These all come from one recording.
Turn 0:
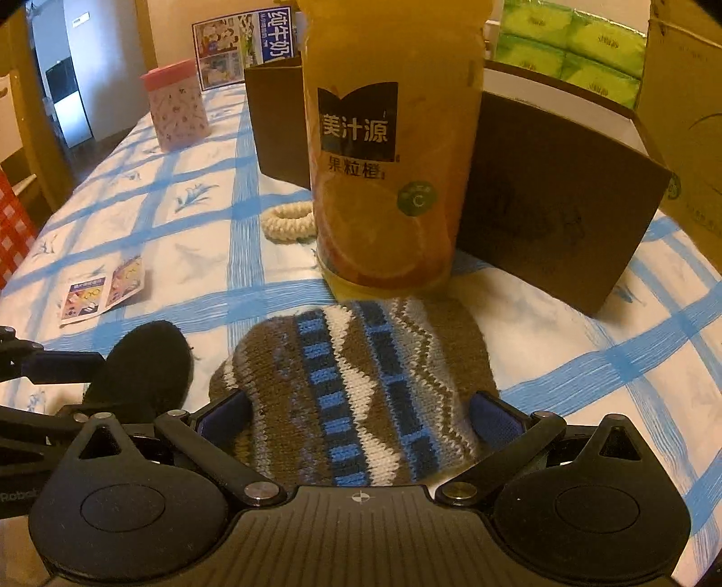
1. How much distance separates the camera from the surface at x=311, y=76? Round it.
5 in
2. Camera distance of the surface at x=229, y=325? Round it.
8 in
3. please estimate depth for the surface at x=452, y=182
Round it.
6 in
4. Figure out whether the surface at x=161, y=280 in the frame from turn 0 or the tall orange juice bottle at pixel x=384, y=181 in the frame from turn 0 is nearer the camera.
The tall orange juice bottle at pixel x=384, y=181 in the frame from turn 0
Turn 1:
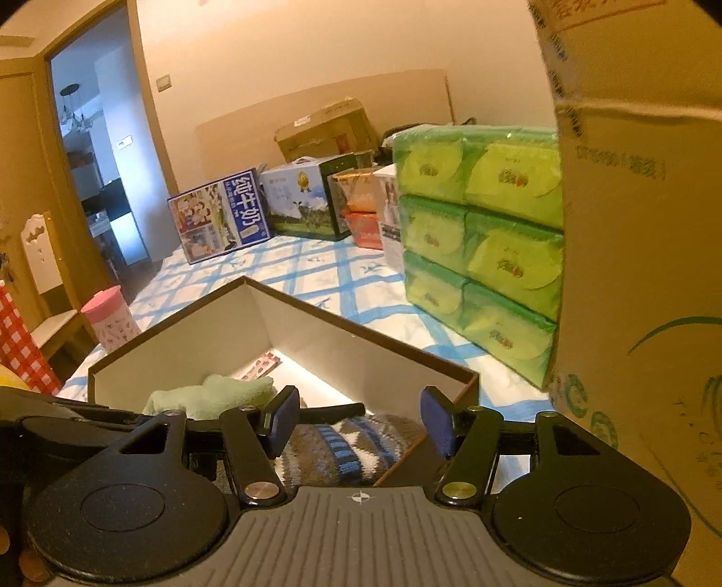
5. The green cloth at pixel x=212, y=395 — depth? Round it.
13 in
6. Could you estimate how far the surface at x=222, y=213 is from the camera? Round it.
36 in
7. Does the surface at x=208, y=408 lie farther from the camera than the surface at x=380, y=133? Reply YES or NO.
NO
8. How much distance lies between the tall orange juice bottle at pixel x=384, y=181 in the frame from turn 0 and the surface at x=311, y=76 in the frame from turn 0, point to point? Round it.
2 in
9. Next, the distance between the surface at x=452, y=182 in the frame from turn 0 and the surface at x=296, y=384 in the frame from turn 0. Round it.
5 in
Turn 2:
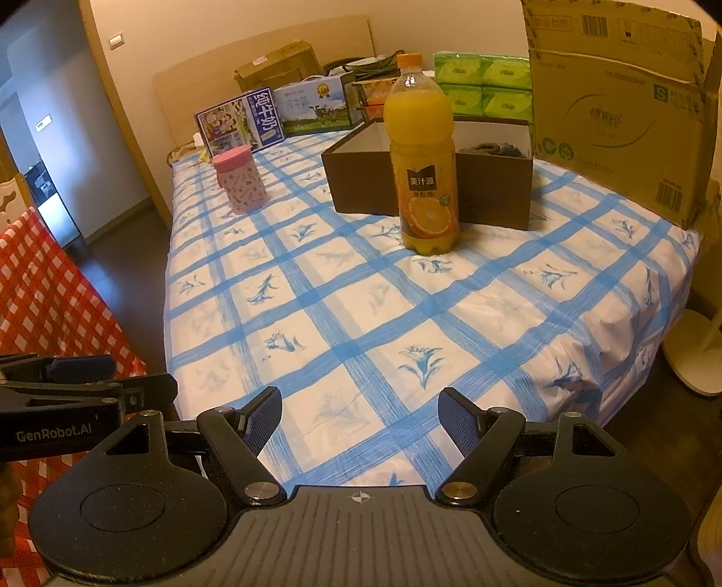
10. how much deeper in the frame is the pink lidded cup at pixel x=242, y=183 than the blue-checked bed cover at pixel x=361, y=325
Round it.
10 in
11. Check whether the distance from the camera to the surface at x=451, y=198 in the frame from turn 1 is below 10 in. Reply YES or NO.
NO
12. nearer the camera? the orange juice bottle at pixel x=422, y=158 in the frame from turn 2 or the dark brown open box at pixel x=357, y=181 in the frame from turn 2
The orange juice bottle
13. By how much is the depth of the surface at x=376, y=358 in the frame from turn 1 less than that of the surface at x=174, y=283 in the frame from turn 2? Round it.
11 in
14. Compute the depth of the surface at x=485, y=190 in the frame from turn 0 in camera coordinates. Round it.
8 in
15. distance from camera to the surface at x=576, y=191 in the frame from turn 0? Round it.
6 in
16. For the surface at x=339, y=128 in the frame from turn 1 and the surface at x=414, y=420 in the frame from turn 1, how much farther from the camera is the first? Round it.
42 in
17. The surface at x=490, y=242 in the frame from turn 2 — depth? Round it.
18 in
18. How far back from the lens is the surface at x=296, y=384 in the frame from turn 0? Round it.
5 in
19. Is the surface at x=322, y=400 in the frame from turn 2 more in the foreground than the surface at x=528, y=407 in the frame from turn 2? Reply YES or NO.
NO
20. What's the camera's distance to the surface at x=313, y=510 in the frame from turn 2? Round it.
2 in
